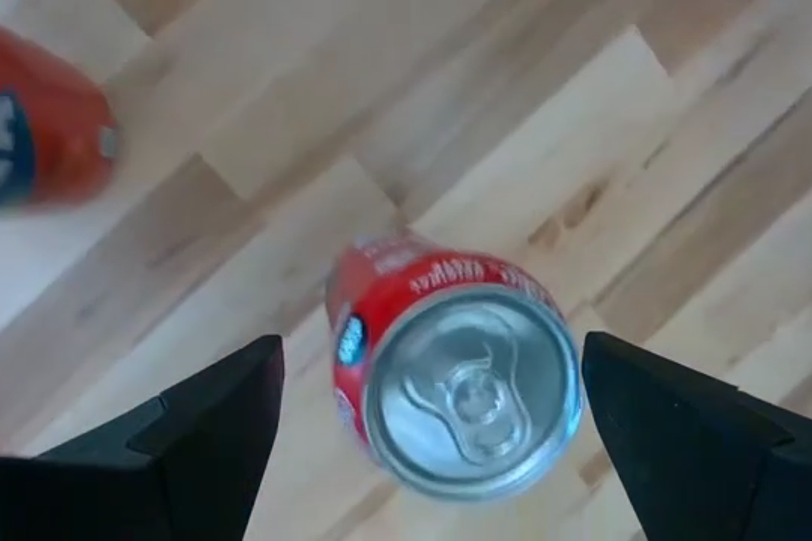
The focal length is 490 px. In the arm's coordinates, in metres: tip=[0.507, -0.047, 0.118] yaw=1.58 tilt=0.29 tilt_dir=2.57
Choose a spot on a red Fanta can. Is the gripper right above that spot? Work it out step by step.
Red Fanta can: pixel (11, 125)
Spot straight below the gripper: (430, 353)
Error right in the image ≈ -0.109 m
Error up in the image ≈ 0.059 m
Image right, in the arm's axes = (cos(yaw), sin(yaw)) = (cos(1.58), sin(1.58)) = (-0.009, 1.000)
Image up, in the arm's axes = (-sin(yaw), cos(yaw)) = (-1.000, -0.009)
Move = error right × image right + error up × image up = -0.109 × (-0.009, 1.000) + 0.059 × (-1.000, -0.009) = (-0.058, -0.110) m
Target = tip + move = (0.507, -0.047) + (-0.058, -0.110) = (0.449, -0.157) m
Distance to move = √((-0.058)² + (-0.110)²) = 0.124 m
Lined up (within 0.02 m)? 0.124 ≥ 0.02, so no
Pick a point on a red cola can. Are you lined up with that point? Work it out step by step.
Red cola can: pixel (457, 377)
Spot straight below the gripper: (430, 353)
Error right in the image ≈ 0.007 m
Error up in the image ≈ -0.006 m
Image right, in the arm's axes = (cos(yaw), sin(yaw)) = (cos(1.58), sin(1.58)) = (-0.009, 1.000)
Image up, in the arm's axes = (-sin(yaw), cos(yaw)) = (-1.000, -0.009)
Move = error right × image right + error up × image up = 0.007 × (-0.009, 1.000) + (-0.006) × (-1.000, -0.009) = (0.006, 0.007) m
Target = tip + move = (0.507, -0.047) + (0.006, 0.007) = (0.513, -0.040) m
Distance to move = √(0.006² + 0.007²) = 0.009 m
Lined up (within 0.02 m)? 0.009 < 0.02, so yes
